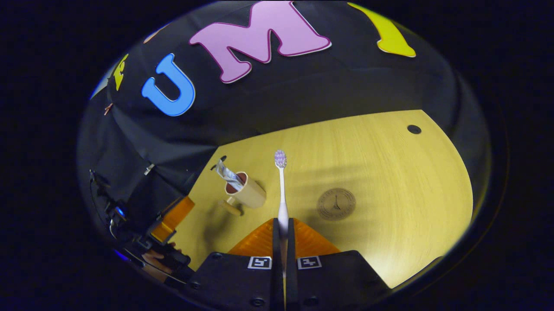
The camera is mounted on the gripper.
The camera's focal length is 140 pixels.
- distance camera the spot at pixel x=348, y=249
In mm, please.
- Approximately 188 mm
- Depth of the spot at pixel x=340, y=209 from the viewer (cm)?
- Approximately 26.0 cm
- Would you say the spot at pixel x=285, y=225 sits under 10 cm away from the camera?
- No
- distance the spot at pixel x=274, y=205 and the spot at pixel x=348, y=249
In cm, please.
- Approximately 22.2 cm
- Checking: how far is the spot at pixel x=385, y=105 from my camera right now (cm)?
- Approximately 37.0 cm
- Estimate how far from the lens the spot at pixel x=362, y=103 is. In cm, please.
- Approximately 40.0 cm
